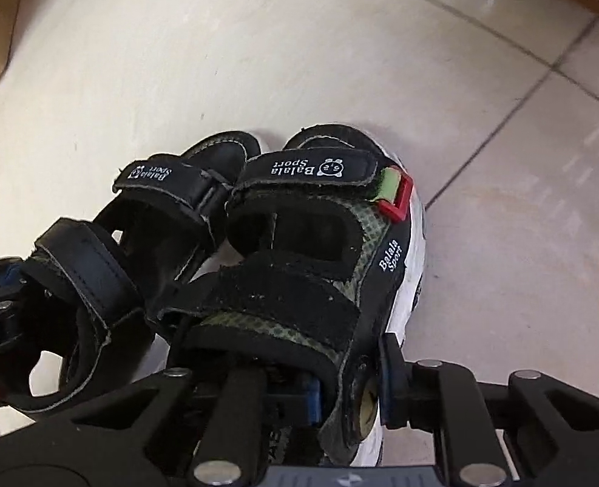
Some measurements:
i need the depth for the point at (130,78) 0.396 m
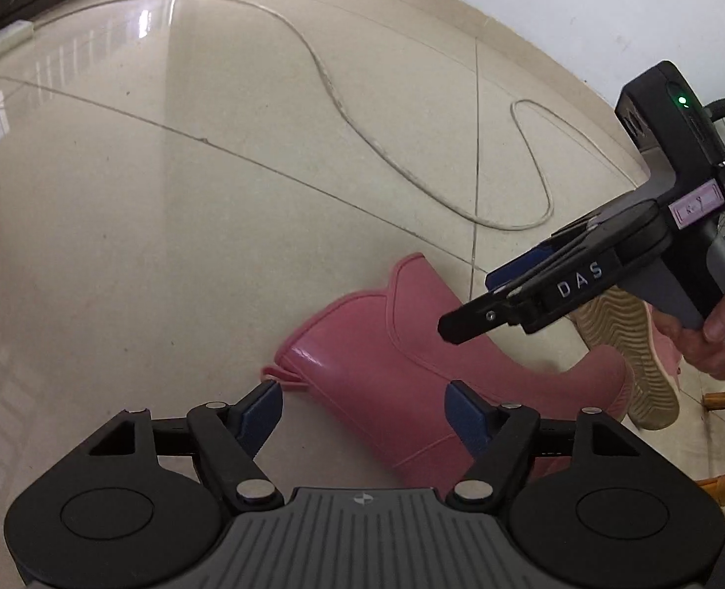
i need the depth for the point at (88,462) 0.057 m
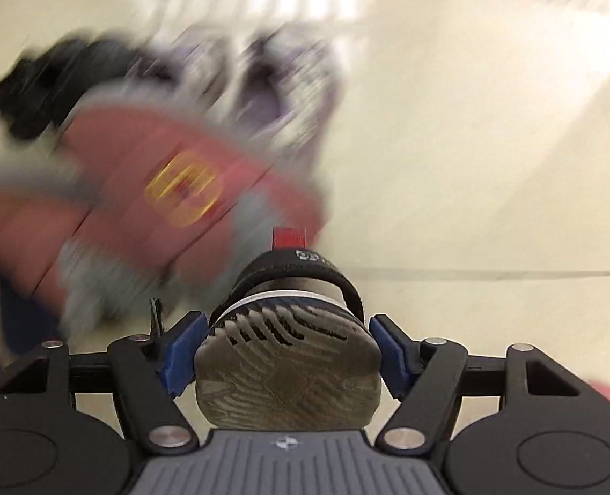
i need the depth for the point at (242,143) 0.245 m
